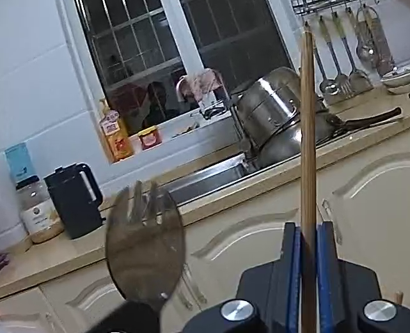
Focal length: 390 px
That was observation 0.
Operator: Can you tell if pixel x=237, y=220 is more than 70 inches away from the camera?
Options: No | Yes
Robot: No
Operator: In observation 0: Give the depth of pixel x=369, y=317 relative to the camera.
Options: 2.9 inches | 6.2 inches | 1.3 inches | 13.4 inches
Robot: 2.9 inches
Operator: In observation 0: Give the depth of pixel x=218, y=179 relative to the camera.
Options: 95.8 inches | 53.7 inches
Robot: 53.7 inches
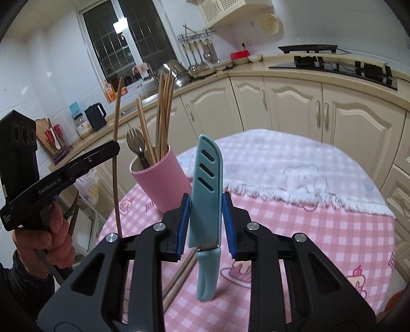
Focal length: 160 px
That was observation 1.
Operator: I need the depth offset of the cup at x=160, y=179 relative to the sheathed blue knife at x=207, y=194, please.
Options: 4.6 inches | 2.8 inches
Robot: 4.6 inches
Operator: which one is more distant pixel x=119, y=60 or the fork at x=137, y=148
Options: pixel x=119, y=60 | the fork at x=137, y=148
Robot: pixel x=119, y=60
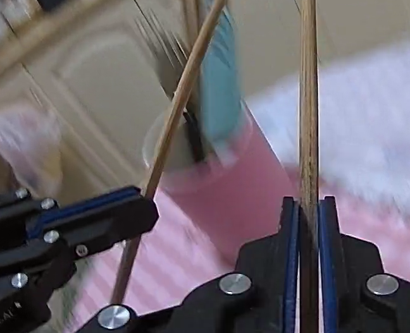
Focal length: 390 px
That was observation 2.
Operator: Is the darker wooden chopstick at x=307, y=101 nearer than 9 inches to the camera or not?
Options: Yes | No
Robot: Yes
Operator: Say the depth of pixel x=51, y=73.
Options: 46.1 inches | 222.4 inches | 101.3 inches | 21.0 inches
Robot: 46.1 inches
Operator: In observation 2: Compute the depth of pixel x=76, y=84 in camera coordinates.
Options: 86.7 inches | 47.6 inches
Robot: 47.6 inches
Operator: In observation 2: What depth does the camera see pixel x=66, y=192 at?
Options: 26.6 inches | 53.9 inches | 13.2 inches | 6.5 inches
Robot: 53.9 inches
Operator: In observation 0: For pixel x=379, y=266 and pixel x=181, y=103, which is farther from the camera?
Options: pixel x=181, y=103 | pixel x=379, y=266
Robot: pixel x=181, y=103
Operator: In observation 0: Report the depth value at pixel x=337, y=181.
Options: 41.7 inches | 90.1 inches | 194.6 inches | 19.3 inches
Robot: 41.7 inches
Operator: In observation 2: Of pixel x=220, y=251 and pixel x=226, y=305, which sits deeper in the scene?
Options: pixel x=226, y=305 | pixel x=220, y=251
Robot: pixel x=220, y=251
